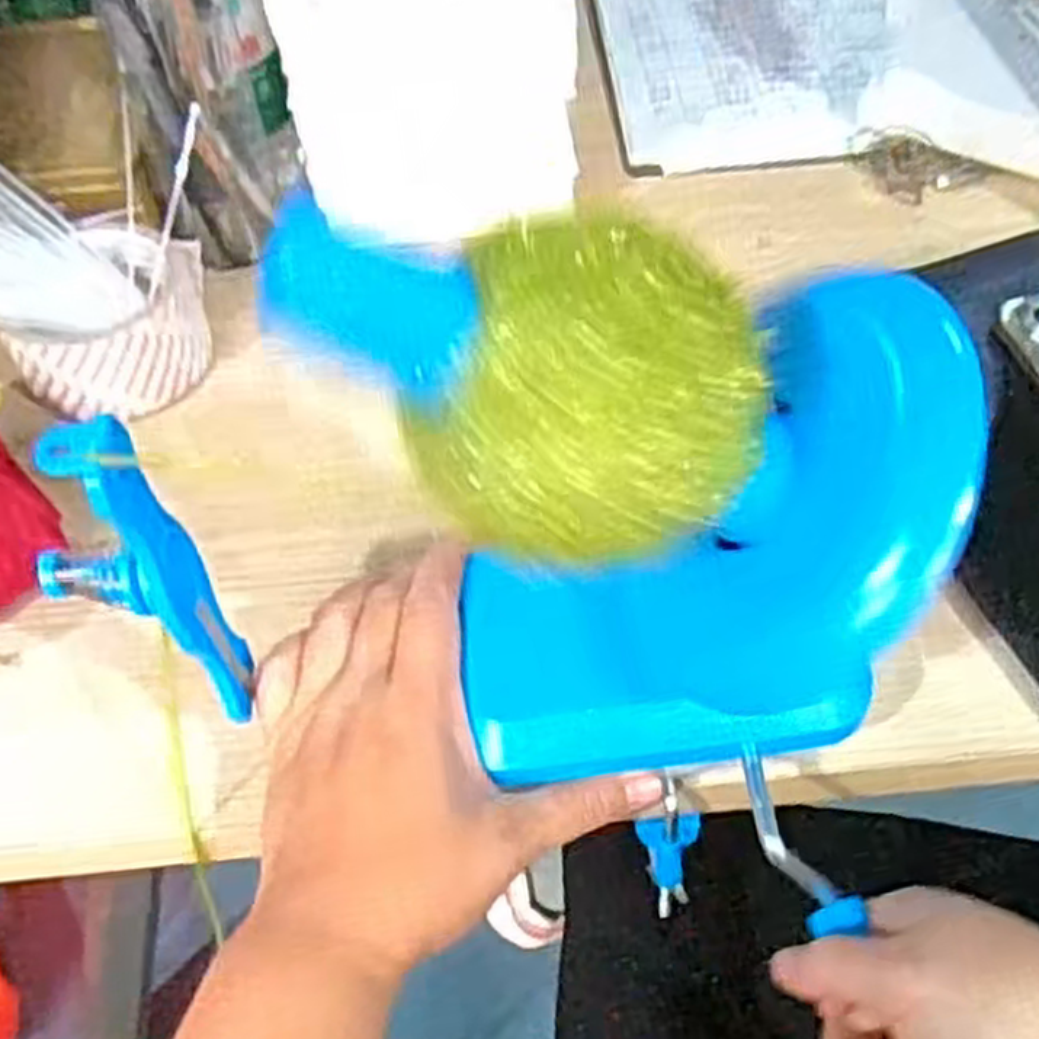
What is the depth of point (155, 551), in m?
0.34
